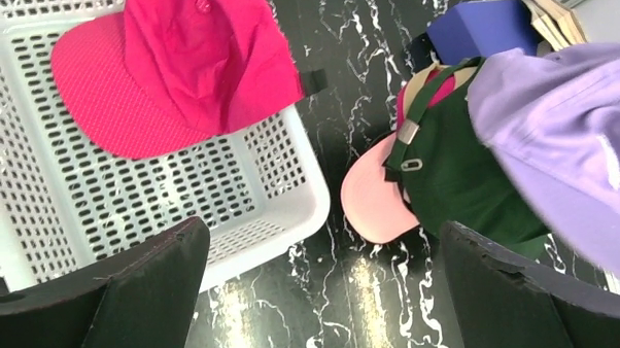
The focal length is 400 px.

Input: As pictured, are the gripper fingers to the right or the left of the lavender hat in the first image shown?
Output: left
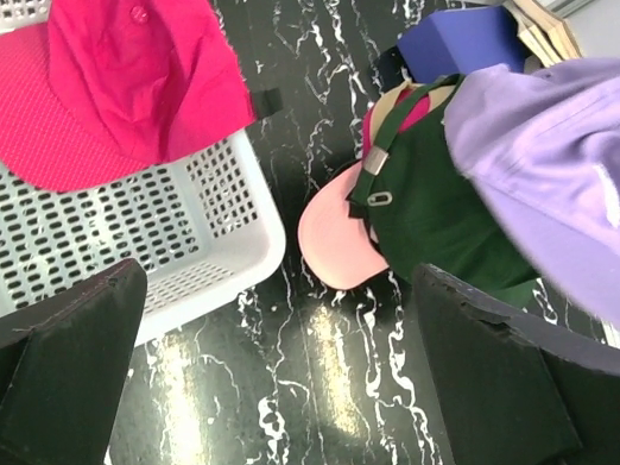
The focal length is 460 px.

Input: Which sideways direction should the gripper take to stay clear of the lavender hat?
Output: left
